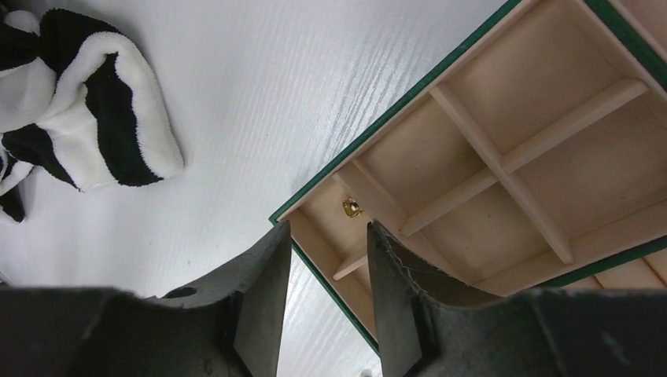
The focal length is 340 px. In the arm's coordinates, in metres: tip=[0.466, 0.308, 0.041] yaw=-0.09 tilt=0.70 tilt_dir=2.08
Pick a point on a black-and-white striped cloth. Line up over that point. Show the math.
Black-and-white striped cloth: at (84, 122)
Going straight down, the gripper lands at: (347, 210)
Error right in the picture ~ -0.209 m
Error up in the picture ~ 0.032 m
Picture right, in the arm's axes = (cos(yaw), sin(yaw)) = (cos(-0.09), sin(-0.09)) = (0.996, -0.090)
Picture up, in the arm's axes = (-sin(yaw), cos(yaw)) = (0.090, 0.996)
Move = error right * picture right + error up * picture up = -0.209 * (0.996, -0.090) + 0.032 * (0.090, 0.996) = (-0.205, 0.051) m
Target = tip + move = (0.466, 0.308) + (-0.205, 0.051) = (0.261, 0.359) m
Length of the move = sqrt((-0.205)**2 + 0.051**2) = 0.211 m
Lined up before moving (within 0.02 m)? 0.211 >= 0.02, so no
